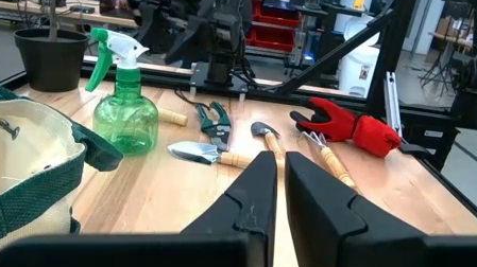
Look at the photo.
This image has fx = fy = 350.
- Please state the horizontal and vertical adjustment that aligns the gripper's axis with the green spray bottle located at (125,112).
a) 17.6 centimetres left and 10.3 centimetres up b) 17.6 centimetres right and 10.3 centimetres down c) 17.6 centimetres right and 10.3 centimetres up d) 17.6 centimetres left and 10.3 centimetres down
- d
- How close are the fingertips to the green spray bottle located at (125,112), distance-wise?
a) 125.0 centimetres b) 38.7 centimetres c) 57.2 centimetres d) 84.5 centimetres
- b
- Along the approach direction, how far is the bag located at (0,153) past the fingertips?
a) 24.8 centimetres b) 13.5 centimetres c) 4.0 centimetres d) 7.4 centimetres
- b
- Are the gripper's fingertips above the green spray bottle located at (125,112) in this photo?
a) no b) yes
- a
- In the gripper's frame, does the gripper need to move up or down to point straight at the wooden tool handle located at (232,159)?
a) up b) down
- b
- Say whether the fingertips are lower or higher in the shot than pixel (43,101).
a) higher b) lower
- b
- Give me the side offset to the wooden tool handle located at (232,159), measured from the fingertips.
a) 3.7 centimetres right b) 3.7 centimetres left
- b
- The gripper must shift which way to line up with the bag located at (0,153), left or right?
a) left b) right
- a
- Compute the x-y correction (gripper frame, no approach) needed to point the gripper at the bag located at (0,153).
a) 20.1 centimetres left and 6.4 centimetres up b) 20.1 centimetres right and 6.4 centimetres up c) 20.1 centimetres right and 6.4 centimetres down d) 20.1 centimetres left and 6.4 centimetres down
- d
